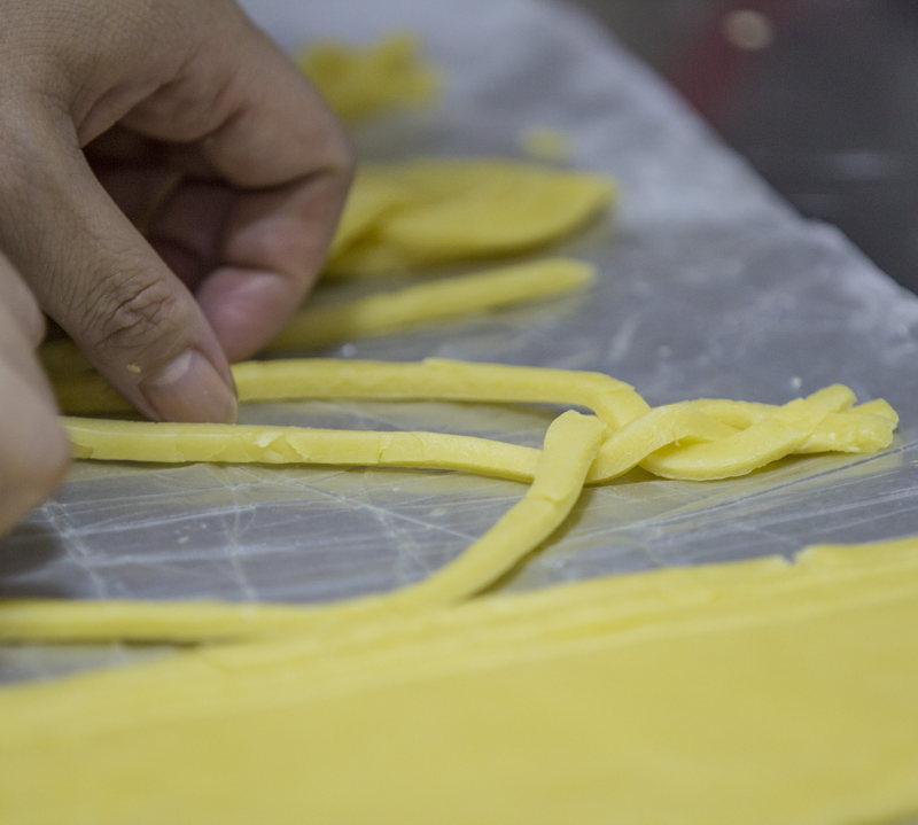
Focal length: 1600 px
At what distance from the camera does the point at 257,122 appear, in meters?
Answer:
0.371 meters
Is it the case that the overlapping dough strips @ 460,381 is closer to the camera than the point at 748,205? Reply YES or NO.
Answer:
YES
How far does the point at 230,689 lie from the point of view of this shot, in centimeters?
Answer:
28.4 centimeters
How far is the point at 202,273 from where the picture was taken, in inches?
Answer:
15.9 inches
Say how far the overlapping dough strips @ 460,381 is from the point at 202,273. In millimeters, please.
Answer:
83 millimeters
